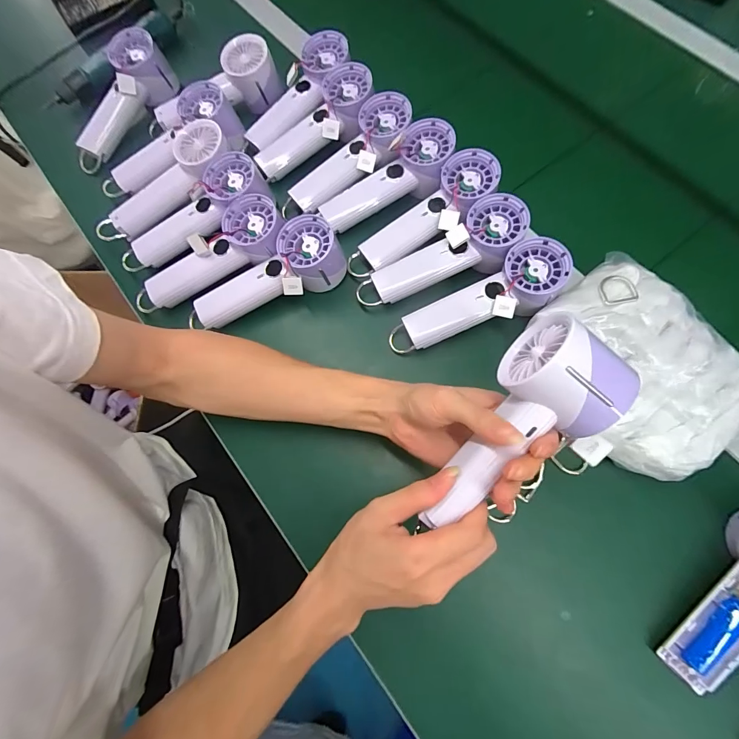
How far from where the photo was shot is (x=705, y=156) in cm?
86.8

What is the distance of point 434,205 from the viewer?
16.49 inches

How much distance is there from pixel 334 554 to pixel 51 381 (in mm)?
241

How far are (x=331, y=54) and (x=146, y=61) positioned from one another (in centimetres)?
24.2

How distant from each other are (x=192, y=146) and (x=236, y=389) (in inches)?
11.83

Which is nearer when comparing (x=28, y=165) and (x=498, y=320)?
(x=498, y=320)

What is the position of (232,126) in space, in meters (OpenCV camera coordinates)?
(-0.172, -0.306, 0.470)

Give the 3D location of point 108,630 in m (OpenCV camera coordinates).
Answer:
(-0.195, 0.195, 0.279)

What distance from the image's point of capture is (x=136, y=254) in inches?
17.37

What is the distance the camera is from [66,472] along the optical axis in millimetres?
265

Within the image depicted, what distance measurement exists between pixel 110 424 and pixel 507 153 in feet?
2.37

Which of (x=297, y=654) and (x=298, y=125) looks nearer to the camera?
(x=297, y=654)

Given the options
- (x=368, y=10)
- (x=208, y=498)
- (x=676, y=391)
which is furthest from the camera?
(x=368, y=10)

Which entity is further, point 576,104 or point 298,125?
point 576,104

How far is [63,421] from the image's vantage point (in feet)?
0.94

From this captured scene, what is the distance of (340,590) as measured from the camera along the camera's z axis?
262 millimetres

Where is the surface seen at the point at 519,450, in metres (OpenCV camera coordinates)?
(0.099, 0.054, 0.245)

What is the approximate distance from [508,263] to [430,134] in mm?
184

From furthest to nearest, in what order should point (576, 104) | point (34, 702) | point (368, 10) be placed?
1. point (368, 10)
2. point (576, 104)
3. point (34, 702)

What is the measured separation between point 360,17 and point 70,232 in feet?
2.76

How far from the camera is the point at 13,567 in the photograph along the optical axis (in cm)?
21.2

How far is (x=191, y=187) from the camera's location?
43.7 centimetres

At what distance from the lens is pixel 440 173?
1.367 ft
